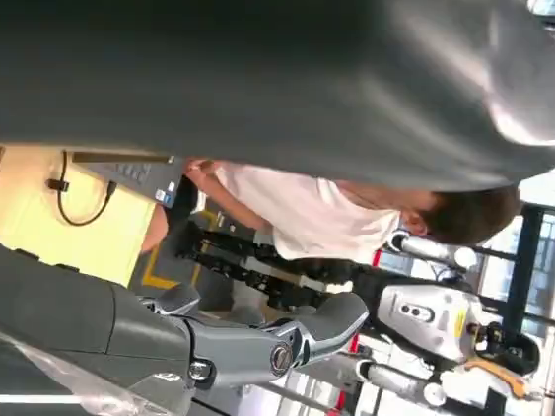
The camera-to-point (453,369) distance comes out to 167 centimeters.
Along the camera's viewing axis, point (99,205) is 60 centimeters out.
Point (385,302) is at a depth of 174 centimeters.
